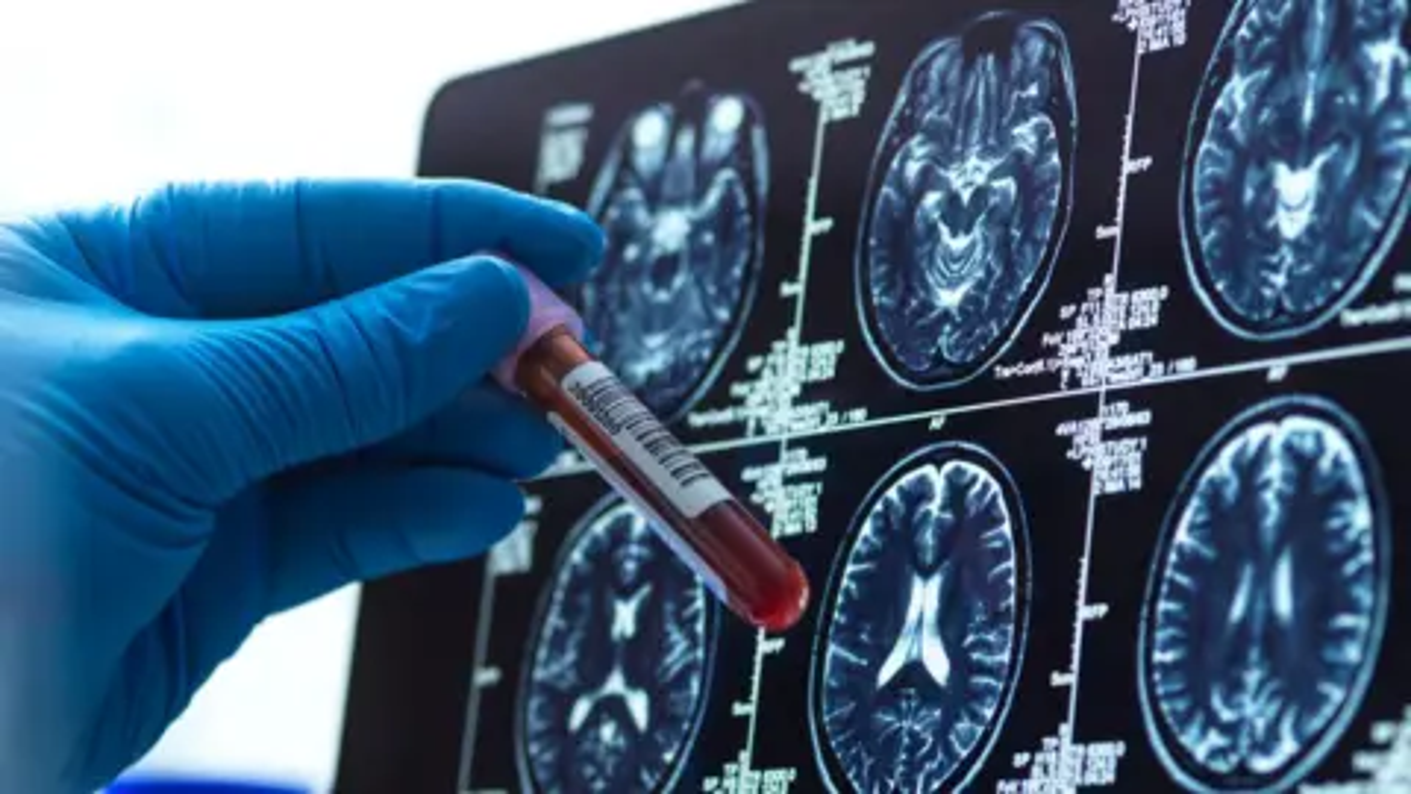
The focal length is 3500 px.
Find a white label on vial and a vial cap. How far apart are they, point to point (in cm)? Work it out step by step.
White label on vial: at (645, 510), depth ≈ 56.7 cm
Vial cap: at (536, 324), depth ≈ 60.0 cm
Gap in the image plane ≈ 3.6 cm
Depth gap = 60.0 − 56.7 = 3.3 cm
Total distance = √(gap in the image plane² + depth gap²) = √(3.6² + 3.3²) = 4.9 cm
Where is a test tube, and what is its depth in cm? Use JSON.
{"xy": [651, 466], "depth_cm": 56.3}
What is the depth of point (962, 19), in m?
0.614
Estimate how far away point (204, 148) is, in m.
0.794
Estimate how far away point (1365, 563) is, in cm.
52.4
